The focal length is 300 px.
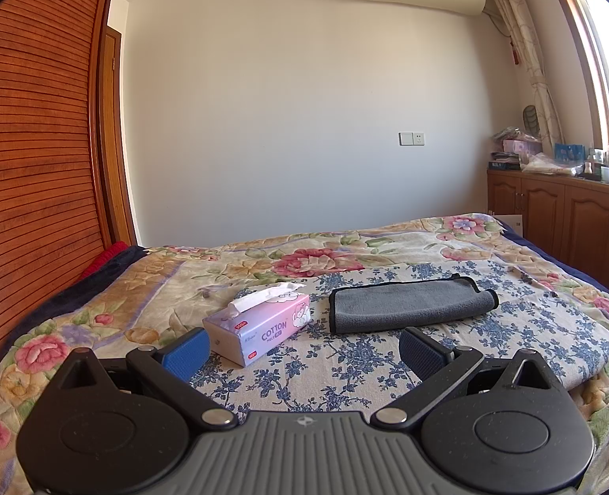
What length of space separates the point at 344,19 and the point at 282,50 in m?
0.47

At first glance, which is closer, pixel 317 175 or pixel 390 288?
pixel 390 288

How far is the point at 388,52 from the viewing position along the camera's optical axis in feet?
5.10

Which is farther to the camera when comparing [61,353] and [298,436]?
[61,353]

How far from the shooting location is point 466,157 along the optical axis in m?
1.73

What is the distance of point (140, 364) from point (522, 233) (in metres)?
1.93

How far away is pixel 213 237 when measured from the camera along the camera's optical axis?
1.88 meters

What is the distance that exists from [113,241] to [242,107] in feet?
3.87

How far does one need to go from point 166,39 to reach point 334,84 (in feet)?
4.05

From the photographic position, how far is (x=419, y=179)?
1780mm

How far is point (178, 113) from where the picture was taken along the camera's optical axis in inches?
65.06

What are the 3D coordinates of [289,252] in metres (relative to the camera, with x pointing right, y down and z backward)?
(-0.051, 0.018, -0.972)

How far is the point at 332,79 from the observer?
161.5cm

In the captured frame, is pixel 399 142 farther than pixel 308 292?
Yes

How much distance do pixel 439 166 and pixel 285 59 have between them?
1204 mm

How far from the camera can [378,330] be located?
433 millimetres

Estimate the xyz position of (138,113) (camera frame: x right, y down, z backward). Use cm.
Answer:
(-113.6, -92.9, -163.7)

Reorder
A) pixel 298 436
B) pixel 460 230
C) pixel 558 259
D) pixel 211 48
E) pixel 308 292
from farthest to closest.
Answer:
pixel 211 48
pixel 558 259
pixel 460 230
pixel 308 292
pixel 298 436

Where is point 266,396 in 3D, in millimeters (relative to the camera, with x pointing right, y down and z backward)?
(-45, 176, -316)

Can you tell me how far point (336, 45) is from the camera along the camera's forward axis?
5.079 ft

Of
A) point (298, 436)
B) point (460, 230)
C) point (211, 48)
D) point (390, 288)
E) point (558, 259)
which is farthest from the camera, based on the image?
point (211, 48)

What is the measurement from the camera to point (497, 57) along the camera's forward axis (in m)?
1.50

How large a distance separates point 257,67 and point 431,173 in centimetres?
130.6
